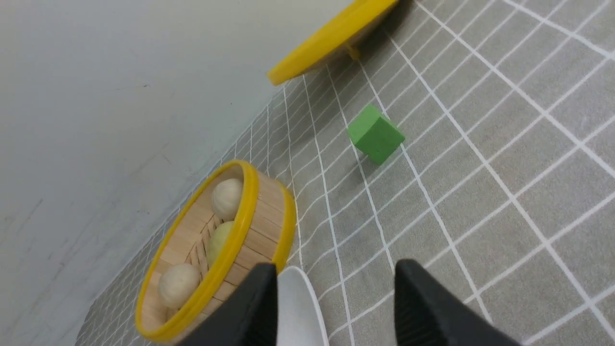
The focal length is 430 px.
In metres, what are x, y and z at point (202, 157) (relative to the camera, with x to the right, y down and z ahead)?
(-0.224, -0.046, 0.854)

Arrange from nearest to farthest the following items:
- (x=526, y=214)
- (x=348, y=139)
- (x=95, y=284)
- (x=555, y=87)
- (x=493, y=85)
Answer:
(x=526, y=214) < (x=555, y=87) < (x=493, y=85) < (x=348, y=139) < (x=95, y=284)

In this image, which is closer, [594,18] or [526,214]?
[526,214]

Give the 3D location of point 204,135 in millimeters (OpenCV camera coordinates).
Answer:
(-211, -86, 825)

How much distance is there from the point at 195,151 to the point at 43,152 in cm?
28.0

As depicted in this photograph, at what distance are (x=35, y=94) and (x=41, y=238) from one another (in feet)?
1.143

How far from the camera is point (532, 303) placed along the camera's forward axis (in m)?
0.226

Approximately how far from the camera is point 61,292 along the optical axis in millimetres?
1042

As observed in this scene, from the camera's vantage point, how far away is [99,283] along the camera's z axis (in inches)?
40.71

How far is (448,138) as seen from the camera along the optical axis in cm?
34.4

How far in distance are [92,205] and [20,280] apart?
306mm

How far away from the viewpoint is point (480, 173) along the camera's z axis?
0.985ft

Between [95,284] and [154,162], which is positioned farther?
[95,284]

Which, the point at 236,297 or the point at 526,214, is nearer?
the point at 236,297

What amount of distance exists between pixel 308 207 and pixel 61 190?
0.648 metres

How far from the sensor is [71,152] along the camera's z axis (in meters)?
0.826

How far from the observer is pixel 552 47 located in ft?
1.003

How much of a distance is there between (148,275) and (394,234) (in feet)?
1.206

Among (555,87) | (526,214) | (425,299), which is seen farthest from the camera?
(555,87)

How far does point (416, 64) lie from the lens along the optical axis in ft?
1.456

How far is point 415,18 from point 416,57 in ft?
0.248

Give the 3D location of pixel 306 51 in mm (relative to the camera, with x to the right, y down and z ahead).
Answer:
(-11, -139, 469)

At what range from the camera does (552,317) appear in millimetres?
214
